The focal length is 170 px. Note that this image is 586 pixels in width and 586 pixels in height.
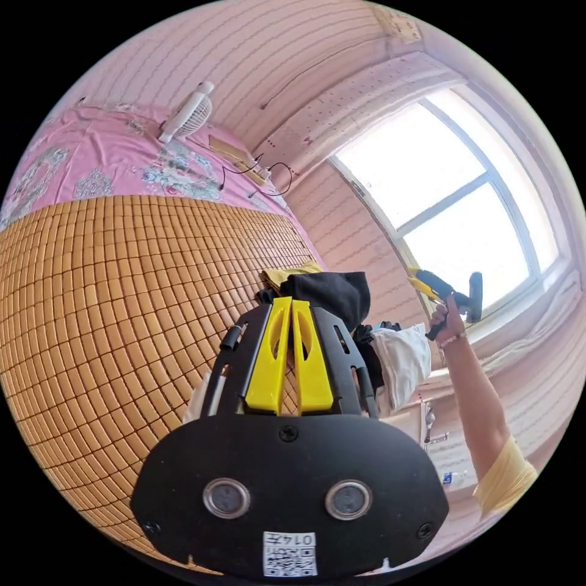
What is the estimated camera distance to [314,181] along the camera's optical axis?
1.22 meters

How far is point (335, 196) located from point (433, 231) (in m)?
0.82

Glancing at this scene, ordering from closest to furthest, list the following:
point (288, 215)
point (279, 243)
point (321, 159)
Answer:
point (279, 243) → point (288, 215) → point (321, 159)

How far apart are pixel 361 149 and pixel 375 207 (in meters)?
0.61

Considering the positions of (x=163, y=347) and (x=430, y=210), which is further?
(x=430, y=210)

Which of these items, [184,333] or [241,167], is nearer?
[184,333]

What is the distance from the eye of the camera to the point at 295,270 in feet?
1.84

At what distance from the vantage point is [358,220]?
116.5 cm

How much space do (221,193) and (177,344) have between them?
1.751ft

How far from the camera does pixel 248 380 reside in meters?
0.07

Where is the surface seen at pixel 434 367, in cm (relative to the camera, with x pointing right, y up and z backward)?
(111.6, -56.0, -104.2)

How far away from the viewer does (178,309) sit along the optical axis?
261 millimetres

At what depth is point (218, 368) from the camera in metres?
0.07

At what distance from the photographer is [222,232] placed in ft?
1.41

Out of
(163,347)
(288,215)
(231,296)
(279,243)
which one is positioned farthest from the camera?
(288,215)

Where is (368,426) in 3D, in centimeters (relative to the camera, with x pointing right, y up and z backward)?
(2.5, -4.4, -4.6)

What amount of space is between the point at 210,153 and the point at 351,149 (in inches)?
48.35

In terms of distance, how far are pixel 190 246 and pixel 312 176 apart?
1312mm

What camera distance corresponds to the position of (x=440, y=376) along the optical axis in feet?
2.88

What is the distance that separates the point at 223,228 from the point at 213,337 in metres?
0.32

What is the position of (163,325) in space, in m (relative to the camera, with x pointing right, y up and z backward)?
(-0.215, -0.045, -0.228)

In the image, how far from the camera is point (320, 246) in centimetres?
133.0

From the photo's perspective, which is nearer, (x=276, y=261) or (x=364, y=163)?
(x=276, y=261)
